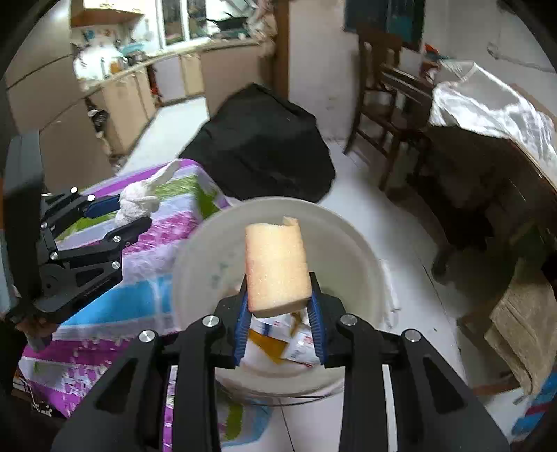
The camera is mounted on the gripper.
For this image, is the camera closer to point (199, 106) or not, when compared with point (224, 253)? Write 1 for yes and 0 for no.
0
Is point (282, 251) set back farther from the camera than point (373, 266)? Write 1 for yes and 0 for no.
0
Find the distance between point (330, 229) and the camera.
287 millimeters
What depth does the camera see point (342, 122) at?
1428 millimeters
What's the distance from my viewpoint to point (291, 309)?
105 millimeters
What's the length of the vector from point (342, 122) to point (373, 266)?
1513 millimeters
Estimate, in the real 3D scene, the distance from point (199, 106) to point (330, 229).
2684 millimeters
